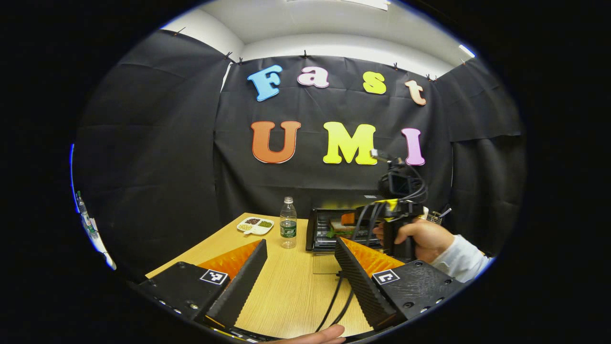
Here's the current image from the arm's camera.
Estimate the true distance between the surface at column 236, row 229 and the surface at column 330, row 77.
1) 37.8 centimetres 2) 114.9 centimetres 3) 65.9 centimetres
2
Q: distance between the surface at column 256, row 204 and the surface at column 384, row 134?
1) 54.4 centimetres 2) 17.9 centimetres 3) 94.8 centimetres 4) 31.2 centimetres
3
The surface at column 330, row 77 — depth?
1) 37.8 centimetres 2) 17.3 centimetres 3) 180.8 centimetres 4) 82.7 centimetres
4
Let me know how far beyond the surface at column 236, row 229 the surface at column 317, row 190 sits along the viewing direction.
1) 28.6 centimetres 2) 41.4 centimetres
1
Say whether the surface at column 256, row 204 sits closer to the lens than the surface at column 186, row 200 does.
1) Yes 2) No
2
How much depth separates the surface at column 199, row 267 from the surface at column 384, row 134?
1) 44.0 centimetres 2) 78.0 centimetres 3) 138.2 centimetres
2
